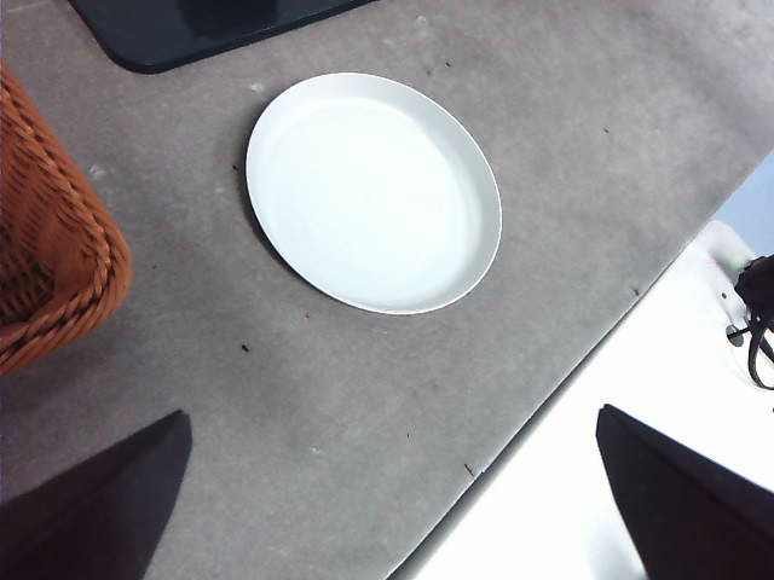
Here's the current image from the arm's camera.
[request] Can you estimate how wide the plate located at (x=375, y=196) actually is in cm? A rough figure will do. Digits only.
[reply] 19
[request] Tell me: the plate located at (x=375, y=196) or the wicker basket located at (x=65, y=268), which is nearer the camera?
[reply] wicker basket
